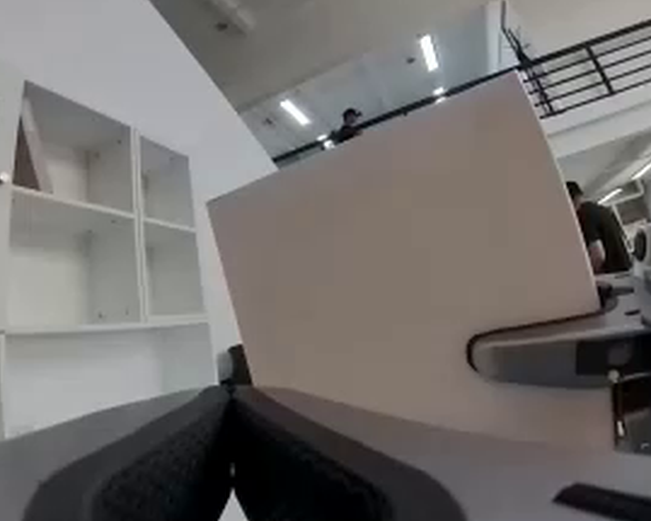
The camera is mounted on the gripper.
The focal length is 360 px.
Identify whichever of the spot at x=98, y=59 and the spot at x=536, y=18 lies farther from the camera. the spot at x=536, y=18
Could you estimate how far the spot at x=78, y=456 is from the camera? ~0.06 metres
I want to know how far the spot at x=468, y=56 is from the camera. ~5.92 metres
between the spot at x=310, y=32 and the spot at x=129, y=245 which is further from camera the spot at x=310, y=32
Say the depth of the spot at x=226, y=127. ~2.04 metres
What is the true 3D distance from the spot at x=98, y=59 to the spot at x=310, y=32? ~4.51 metres
